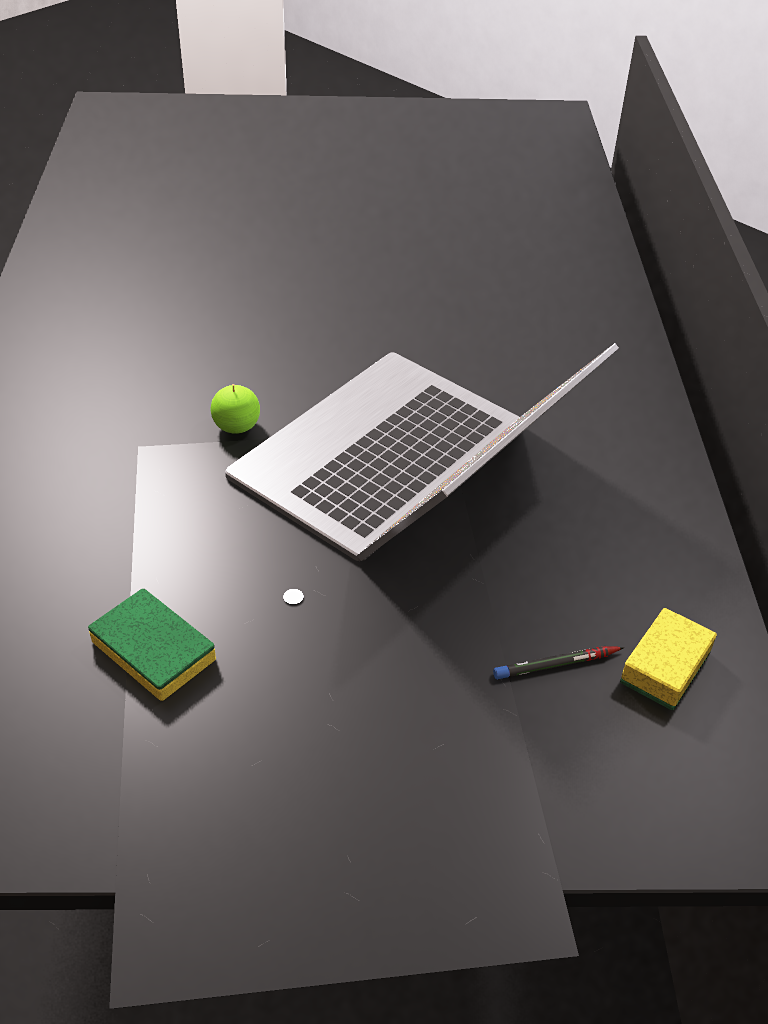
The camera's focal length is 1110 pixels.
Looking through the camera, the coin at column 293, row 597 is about 117.1 centimetres away.
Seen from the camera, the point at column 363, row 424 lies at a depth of 136.0 centimetres.
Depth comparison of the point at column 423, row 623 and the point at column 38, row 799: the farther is the point at column 423, row 623.
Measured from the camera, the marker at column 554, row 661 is 110.9 centimetres away.
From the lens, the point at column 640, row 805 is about 100.8 centimetres away.
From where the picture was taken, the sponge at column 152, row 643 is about 109.4 centimetres away.
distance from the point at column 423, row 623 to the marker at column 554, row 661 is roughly 14.1 centimetres
